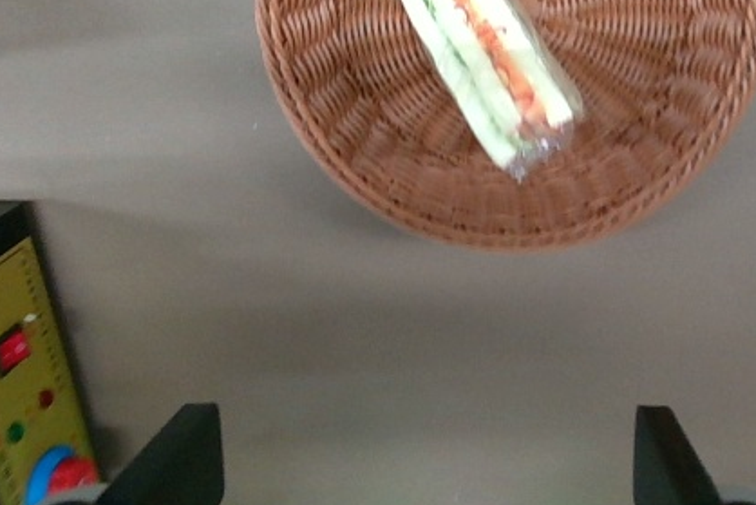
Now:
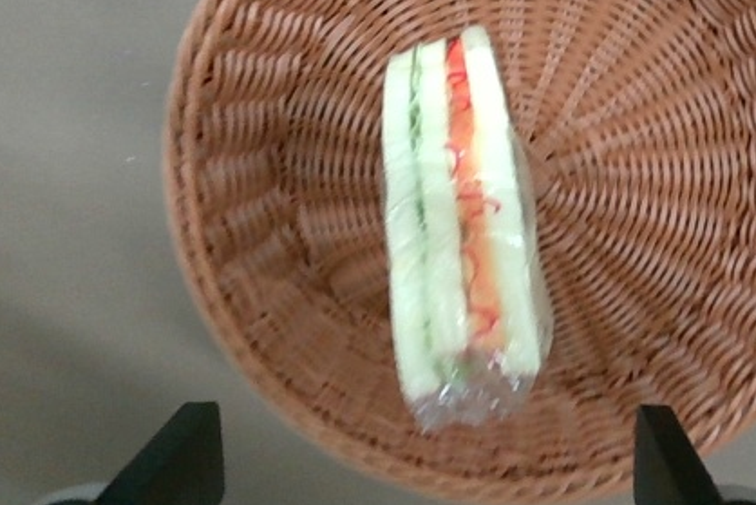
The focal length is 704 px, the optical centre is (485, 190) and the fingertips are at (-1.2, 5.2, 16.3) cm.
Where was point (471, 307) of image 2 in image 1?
[514, 96]
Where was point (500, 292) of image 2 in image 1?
[527, 78]
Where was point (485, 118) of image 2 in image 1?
out of view
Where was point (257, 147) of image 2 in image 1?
[334, 74]
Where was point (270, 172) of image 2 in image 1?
[351, 88]
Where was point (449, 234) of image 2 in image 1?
[481, 60]
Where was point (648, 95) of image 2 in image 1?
out of view
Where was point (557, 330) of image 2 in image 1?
[591, 101]
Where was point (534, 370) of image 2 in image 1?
[570, 115]
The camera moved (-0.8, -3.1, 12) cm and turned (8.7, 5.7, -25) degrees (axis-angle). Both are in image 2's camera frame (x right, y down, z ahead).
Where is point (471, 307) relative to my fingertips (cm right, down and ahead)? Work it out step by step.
Match in image 1: (514, 96)
Lens distortion: small
Without the rotation = (514, 96) rotated by (-8.7, -5.7, 25) degrees = (460, 206)
Disparity in y = 206 - 307 = -101 px
Pixels from centre = 206 - 190 = 16 px
Depth = (focal length * move down - pixels from centre * move ahead) / disparity = (704 * (-3.1) - 16 * 12) / (-101) = (-2182.4 - 192) / (-101) = -2374.4 / (-101) = 23.5 cm
Right of the camera = (x - centre x) * depth / focal length = (471 - 485) * 23.5 / 704 = -0.5 cm
Down from the camera = (y - centre y) * depth / focal length = (307 - 190) * 23.5 / 704 = 3.9 cm
Offset = (right, down, depth) - fingertips = (-0.5, 3.9, 23.5) - (-1.2, 5.2, 16.3) = (0.7, -1.3, 7.2) cm
If I closed now, would that point be between the fingertips? no
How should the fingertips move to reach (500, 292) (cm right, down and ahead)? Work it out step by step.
Match in image 1: (527, 78)
Lens distortion: small
Without the rotation = (527, 78) rotated by (-8.7, -5.7, 25) degrees = (479, 196)
Disparity in y = 196 - 292 = -96 px
Pixels from centre = 196 - 190 = 6 px
Depth = (focal length * move down - pixels from centre * move ahead) / disparity = (704 * (-3.1) - 6 * 12) / (-96) = (-2182.4 - 72) / (-96) = -2254.4 / (-96) = 23.5 cm
Right of the camera = (x - centre x) * depth / focal length = (500 - 485) * 23.5 / 704 = 0.5 cm
Down from the camera = (y - centre y) * depth / focal length = (292 - 190) * 23.5 / 704 = 3.4 cm
Offset = (right, down, depth) - fingertips = (0.5, 3.4, 23.5) - (-1.2, 5.2, 16.3) = (1.7, -1.8, 7.2) cm
If I closed now, would that point be between the fingertips? no
